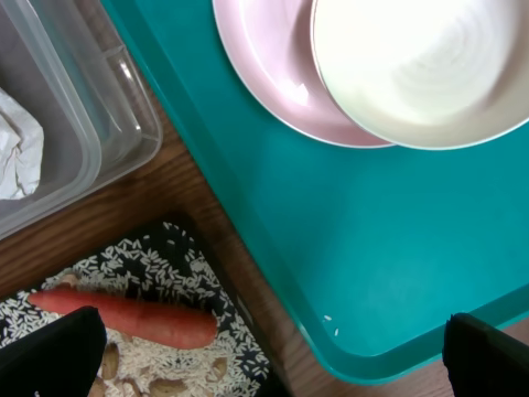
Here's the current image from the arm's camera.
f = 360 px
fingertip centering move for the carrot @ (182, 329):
Left by 0.064 m; down by 0.116 m.
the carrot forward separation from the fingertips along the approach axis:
0.110 m.
